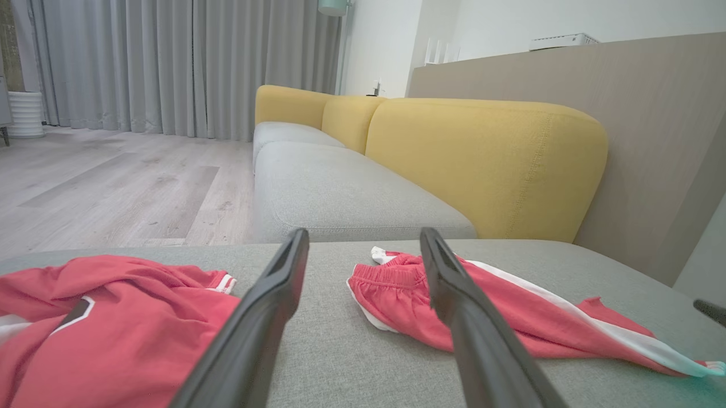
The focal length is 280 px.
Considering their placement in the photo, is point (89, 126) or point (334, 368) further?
point (89, 126)

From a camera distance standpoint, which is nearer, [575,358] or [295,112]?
[575,358]

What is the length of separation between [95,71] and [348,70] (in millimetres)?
2537

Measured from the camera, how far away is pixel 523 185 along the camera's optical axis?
717 mm

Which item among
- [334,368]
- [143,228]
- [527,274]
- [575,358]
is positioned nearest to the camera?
[334,368]

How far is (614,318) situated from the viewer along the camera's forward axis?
0.300 meters

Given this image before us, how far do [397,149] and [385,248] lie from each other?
0.947 meters

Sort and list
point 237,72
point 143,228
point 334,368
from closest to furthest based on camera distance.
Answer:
point 334,368, point 143,228, point 237,72

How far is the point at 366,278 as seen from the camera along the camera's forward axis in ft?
0.876

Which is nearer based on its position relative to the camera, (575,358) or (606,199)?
(575,358)

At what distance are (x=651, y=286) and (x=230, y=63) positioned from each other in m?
3.706

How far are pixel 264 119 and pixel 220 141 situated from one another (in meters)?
0.812

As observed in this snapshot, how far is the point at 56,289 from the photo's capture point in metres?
0.186

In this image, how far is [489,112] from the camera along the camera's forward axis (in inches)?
33.82

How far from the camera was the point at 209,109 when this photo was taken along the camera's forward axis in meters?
3.177

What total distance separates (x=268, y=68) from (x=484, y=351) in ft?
12.259

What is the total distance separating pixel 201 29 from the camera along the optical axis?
291.0 centimetres

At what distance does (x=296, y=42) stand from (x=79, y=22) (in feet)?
6.725

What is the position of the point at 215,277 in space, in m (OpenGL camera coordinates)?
(-0.149, -0.074, -0.277)

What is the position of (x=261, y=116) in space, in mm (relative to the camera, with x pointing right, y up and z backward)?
(-955, 824, -2660)

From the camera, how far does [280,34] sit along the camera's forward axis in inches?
125.20

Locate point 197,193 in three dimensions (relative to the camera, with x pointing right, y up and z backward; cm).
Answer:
(-93.4, 6.1, -156.8)

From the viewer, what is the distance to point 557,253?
543 millimetres
